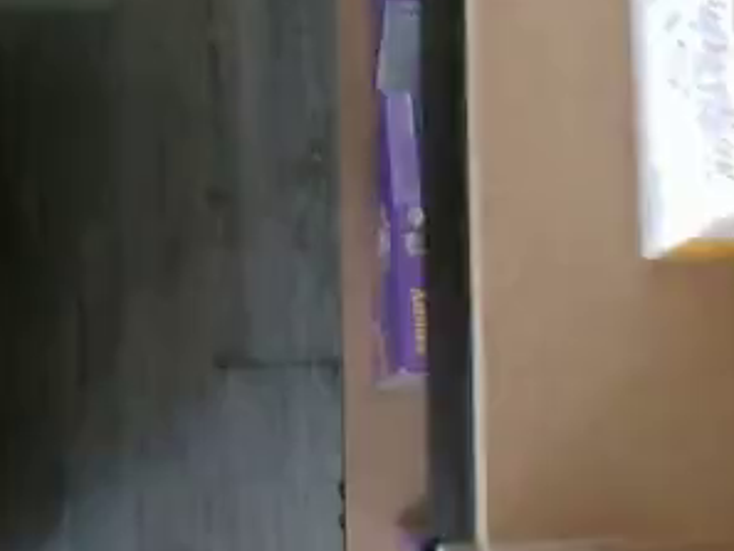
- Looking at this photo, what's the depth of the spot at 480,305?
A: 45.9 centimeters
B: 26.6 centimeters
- B: 26.6 centimeters
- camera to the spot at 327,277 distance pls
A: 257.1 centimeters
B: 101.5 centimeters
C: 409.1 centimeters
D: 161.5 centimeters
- B: 101.5 centimeters
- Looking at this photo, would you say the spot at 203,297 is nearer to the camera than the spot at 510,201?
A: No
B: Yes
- A: No
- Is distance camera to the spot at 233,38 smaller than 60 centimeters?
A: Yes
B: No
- B: No
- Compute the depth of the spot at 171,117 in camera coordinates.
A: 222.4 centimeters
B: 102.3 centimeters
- B: 102.3 centimeters
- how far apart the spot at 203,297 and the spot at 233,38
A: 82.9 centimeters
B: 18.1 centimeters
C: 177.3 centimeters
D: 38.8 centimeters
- B: 18.1 centimeters
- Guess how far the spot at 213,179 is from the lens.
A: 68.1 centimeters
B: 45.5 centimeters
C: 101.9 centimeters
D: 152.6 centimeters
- C: 101.9 centimeters
